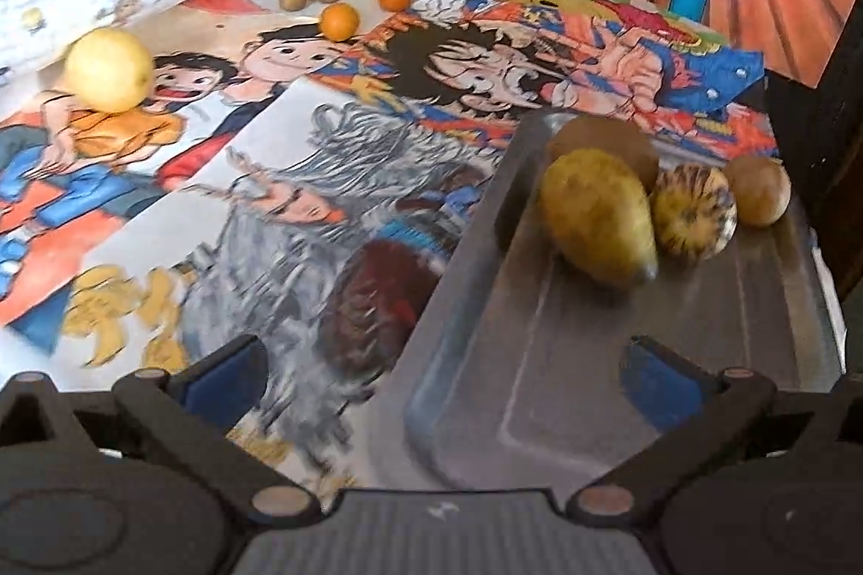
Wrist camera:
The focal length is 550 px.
[request] Would a coin placed midway between the yellow-green pear and the yellow round fruit @ (109, 68) be on the right of the yellow round fruit @ (109, 68) in the photo? Answer in JSON.
[reply] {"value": "yes"}
[request] If a printed copy of the photo were rotated by 180 degrees twice, where would the yellow round fruit @ (109, 68) be, left or right? Answer in JSON.
[reply] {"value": "left"}
